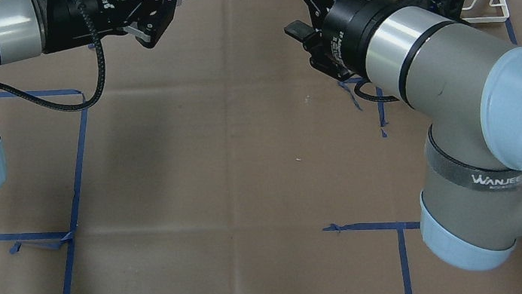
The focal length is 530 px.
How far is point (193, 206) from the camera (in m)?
0.803
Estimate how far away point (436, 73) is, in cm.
37.7
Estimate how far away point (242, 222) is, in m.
0.792
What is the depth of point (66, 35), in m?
0.501
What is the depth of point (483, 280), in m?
0.741
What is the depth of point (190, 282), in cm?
76.1
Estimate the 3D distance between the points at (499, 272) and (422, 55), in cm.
51.1
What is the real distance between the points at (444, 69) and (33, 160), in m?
0.676
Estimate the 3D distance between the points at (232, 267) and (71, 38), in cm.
43.4
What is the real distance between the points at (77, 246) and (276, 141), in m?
0.344
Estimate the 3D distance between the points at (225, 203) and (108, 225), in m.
0.180
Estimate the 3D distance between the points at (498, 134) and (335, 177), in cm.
47.6
